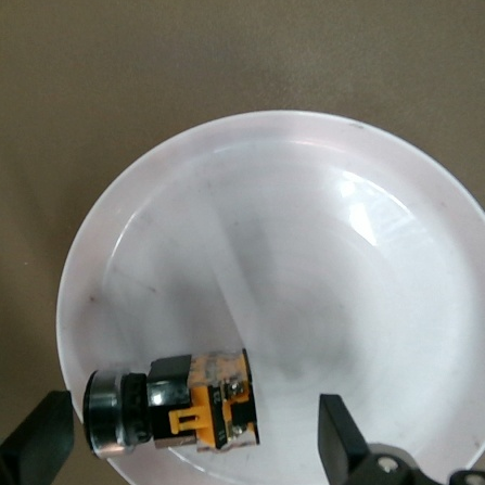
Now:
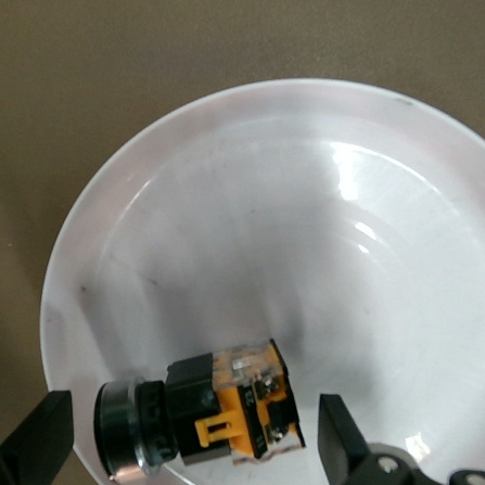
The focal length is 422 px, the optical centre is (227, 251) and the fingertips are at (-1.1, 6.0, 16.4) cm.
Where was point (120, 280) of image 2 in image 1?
[124, 289]
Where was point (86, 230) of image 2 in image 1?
[92, 248]
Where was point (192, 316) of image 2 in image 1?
[186, 318]
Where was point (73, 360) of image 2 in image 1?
[82, 357]
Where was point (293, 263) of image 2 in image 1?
[273, 268]
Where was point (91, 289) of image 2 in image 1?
[99, 298]
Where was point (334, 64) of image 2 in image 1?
[299, 92]
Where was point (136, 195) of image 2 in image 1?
[134, 214]
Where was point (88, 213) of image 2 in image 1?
[94, 233]
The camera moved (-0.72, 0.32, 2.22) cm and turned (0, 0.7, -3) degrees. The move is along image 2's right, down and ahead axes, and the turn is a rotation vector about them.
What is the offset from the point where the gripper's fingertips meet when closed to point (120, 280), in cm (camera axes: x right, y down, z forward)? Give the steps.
Same point in image 1: (124, 289)
Lens distortion: small
With the camera's turn undone = (124, 289) rotated by (0, -0.7, 3) degrees = (117, 284)
Shift in y = 284 − 280 = 4 px, too small to triangulate
Depth by eye ≈ 16.3 cm
Right of the camera = (x − centre x) × depth / focal length = (120 − 227) × 16.3 / 422 = -4.1 cm
Down from the camera = (y − centre y) × depth / focal length = (280 − 251) × 16.3 / 422 = 1.1 cm
From the fingertips = (right, down, depth) − fingertips = (-4.1, 1.1, 16.3) − (-1.1, 6.0, 16.4) = (-3.0, -4.9, -0.1) cm
Between the fingers? no
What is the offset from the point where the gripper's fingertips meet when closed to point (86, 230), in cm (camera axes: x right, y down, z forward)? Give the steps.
Same point in image 1: (92, 248)
Lens distortion: small
With the camera's turn undone = (92, 248) rotated by (0, -0.7, 3) degrees = (87, 241)
Shift in y = 241 − 230 = 11 px
Pixels from centre = 241 − 251 = -10 px
Depth = (focal length × move down − pixels from centre × move ahead) / shift = (422 × 0.32 − (-10) × 2.22) / 11 = (135.04 − (-22.2)) / 11 = 157.24 / 11 = 14.3 cm
Right of the camera = (x − centre x) × depth / focal length = (86 − 227) × 14.3 / 422 = -4.8 cm
Down from the camera = (y − centre y) × depth / focal length = (230 − 251) × 14.3 / 422 = -0.7 cm
From the fingertips = (right, down, depth) − fingertips = (-4.8, -0.7, 14.3) − (-1.1, 6.0, 16.4) = (-3.7, -6.7, -2.1) cm
Between the fingers? no
